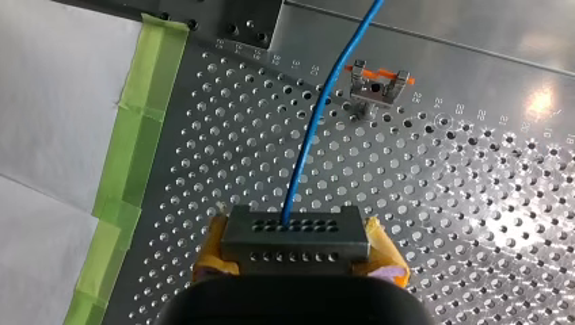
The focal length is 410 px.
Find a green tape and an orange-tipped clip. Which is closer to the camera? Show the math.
Green tape: at (147, 94), depth ≈ 42.1 cm
Orange-tipped clip: at (372, 75), depth ≈ 23.4 cm
Compare the depths: 23.4 < 42.1
Answer: orange-tipped clip
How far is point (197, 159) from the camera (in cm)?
41.6
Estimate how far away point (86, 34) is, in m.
0.429
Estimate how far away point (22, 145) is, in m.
0.446
